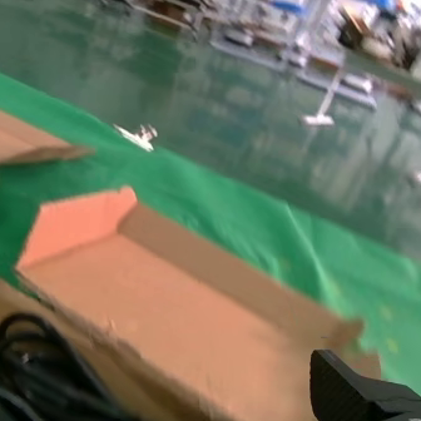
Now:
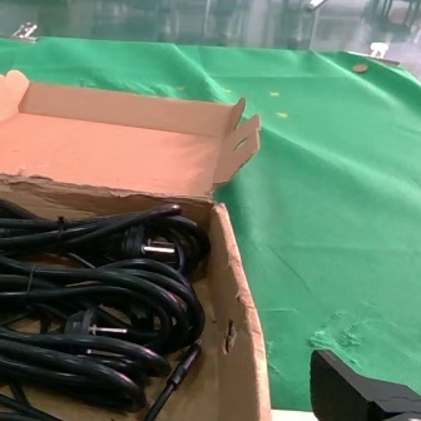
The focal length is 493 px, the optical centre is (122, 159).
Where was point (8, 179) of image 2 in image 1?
[93, 334]
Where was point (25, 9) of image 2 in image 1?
[133, 78]
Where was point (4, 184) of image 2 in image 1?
[88, 338]
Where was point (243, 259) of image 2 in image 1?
out of view
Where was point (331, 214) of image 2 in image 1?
out of view
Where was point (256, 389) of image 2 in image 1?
out of view
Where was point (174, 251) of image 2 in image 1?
out of view
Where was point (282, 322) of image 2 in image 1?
out of view
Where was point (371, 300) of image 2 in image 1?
out of view
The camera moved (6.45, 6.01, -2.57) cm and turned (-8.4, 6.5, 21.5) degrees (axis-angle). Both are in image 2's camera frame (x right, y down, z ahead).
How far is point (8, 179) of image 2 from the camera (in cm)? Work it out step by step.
Match in image 1: (93, 334)
Lens distortion: small
Without the rotation = (93, 334) rotated by (8.4, -6.5, -21.5) degrees = (91, 267)
Parallax in y = 267 − 179 = 88 px
Pixels from centre = 267 − 159 = 108 px
Depth = (focal length × move down − pixels from centre × move ahead) ÷ parallax = (493 × 6.01 − 108 × (-2.57)) ÷ 88 = (2962.93 − (-277.56)) ÷ 88 = 3240.49 ÷ 88 = 36.8 cm
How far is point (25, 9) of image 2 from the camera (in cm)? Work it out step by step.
Match in image 1: (133, 78)
Lens distortion: small
Without the rotation = (133, 78) rotated by (8.4, -6.5, -21.5) degrees = (32, 14)
Parallax in x = 32 − 25 = 7 px, too small to triangulate
Depth by eye ≈ 304.0 cm
